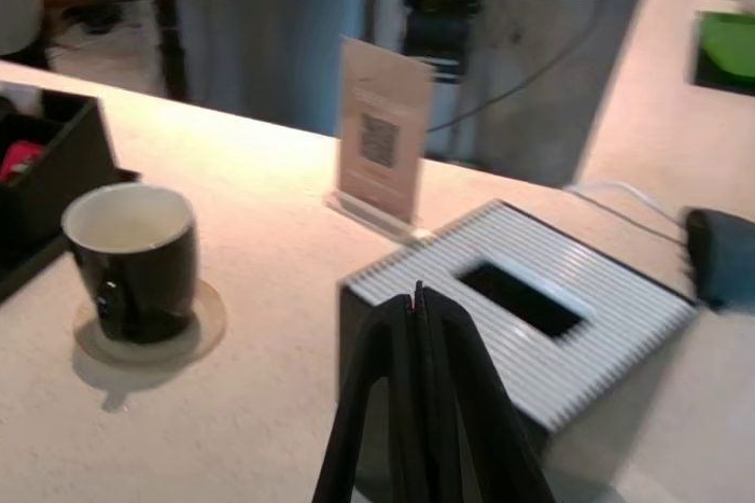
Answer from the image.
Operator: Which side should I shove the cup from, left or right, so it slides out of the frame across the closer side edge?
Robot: Right.
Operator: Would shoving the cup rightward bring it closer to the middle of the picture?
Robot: Yes.
